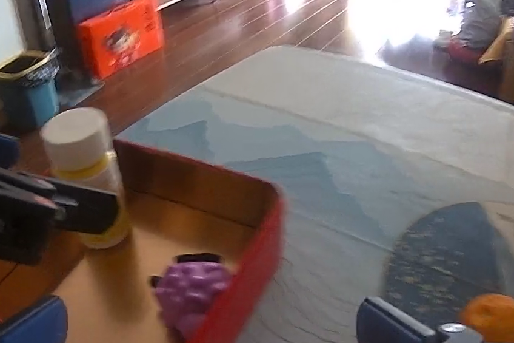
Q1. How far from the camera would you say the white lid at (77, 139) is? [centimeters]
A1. 28.2 centimeters

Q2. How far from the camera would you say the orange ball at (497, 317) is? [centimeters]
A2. 23.2 centimeters

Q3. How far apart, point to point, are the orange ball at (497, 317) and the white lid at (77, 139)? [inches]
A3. 11.4 inches

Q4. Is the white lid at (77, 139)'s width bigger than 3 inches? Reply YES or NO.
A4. NO

